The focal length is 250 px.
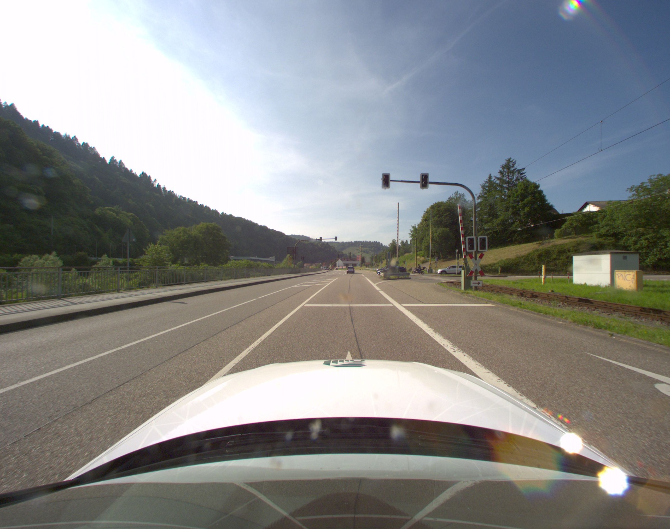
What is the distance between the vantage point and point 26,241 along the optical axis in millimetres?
78992

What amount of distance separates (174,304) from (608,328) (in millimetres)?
13266

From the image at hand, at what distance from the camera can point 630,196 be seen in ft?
132

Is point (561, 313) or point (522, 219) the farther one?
point (522, 219)

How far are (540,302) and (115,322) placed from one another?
1423 centimetres

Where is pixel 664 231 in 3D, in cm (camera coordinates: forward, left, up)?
(3436, -4608, 458)

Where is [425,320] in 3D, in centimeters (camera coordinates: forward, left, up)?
(669, -243, -148)

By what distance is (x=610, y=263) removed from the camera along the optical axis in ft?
51.8

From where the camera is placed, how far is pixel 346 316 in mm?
7604

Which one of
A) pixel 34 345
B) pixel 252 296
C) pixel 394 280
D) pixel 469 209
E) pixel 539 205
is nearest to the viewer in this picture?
pixel 34 345

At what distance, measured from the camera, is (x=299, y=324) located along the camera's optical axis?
6.61 m

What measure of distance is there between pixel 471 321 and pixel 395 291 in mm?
7966

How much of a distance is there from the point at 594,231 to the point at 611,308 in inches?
1962

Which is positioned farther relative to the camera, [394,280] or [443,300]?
[394,280]

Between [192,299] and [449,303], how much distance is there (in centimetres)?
1118

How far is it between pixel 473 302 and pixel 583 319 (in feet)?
13.3

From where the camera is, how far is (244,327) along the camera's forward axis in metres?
6.36

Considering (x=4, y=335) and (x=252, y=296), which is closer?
(x=4, y=335)

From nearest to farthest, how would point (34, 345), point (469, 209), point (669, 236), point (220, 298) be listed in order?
point (34, 345) → point (220, 298) → point (669, 236) → point (469, 209)

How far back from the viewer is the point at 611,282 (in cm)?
1573

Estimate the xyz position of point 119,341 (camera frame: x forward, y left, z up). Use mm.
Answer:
(5300, 4416, -1546)

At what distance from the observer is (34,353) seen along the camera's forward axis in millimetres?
4620

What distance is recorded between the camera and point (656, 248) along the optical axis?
3500cm
